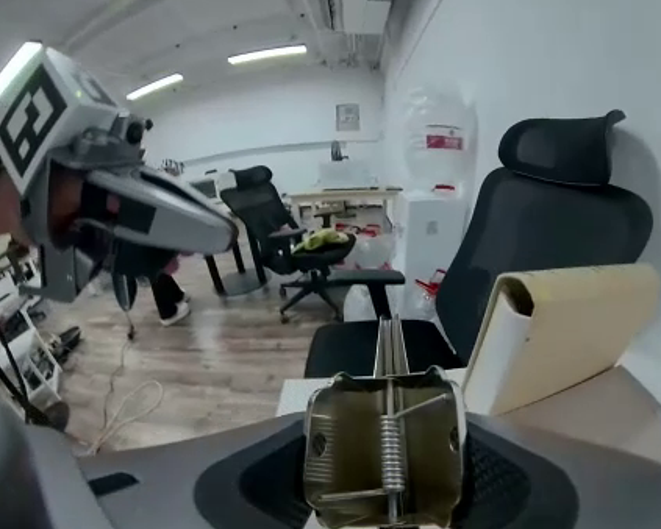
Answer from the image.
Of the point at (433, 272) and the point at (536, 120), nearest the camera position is the point at (536, 120).
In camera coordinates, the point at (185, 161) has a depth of 5.03 meters.
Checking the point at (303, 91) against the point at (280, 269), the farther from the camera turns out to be the point at (303, 91).
